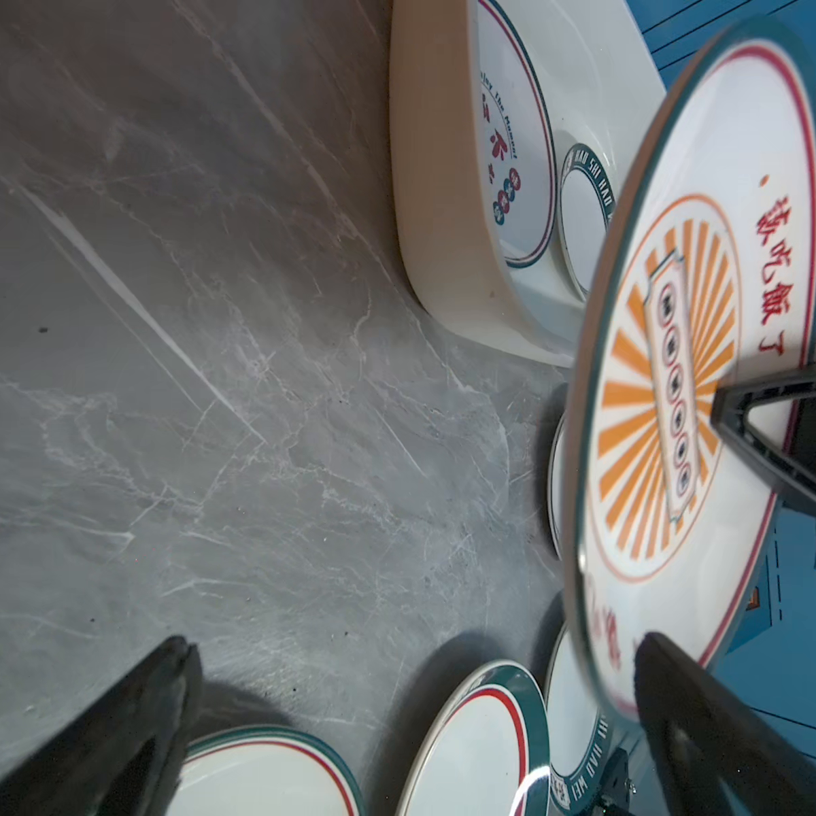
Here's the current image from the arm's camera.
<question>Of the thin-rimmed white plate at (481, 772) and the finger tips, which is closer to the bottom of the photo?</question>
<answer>the thin-rimmed white plate at (481, 772)</answer>
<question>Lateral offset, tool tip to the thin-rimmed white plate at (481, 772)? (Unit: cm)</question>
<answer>right by 5.3 centimetres</answer>
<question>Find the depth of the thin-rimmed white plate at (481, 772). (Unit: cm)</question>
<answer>about 35.5 centimetres</answer>
